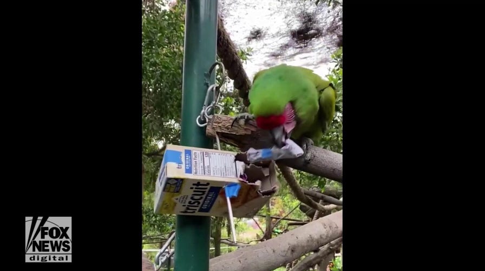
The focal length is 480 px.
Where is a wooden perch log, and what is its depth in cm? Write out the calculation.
Pixel: (264, 140)
Opposite edges: (209, 123), (341, 171)
Apparent span = √((341 - 209)² + (171 - 123)²) = 140 px
Actual span ≈ 25.1 cm
Depth = focal length · actual span / apparent span = 480 · 25.1 / 140 = 86.1 cm
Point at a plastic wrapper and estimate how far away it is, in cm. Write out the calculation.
Pixel: (275, 152)
Opposite edges: (247, 156), (302, 149)
Apparent span = √((302 - 247)² + (156 - 149)²) = 55 px
Actual span ≈ 9.1 cm
Depth = focal length · actual span / apparent span = 480 · 9.1 / 55 = 79.4 cm
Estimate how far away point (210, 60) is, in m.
0.86
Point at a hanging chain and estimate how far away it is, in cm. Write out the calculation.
Pixel: (215, 99)
Opposite edges: (203, 126), (222, 64)
Apparent span = √((222 - 203)² + (126 - 64)²) = 65 px
Actual span ≈ 11.4 cm
Depth = focal length · actual span / apparent span = 480 · 11.4 / 65 = 84.2 cm
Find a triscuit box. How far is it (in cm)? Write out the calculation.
Pixel: (208, 182)
Opposite edges: (156, 179), (277, 187)
Apparent span = √((277 - 156)² + (187 - 179)²) = 121 px
Actual span ≈ 18.5 cm
Depth = focal length · actual span / apparent span = 480 · 18.5 / 121 = 73.4 cm
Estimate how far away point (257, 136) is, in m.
0.85
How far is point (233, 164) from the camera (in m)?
0.73
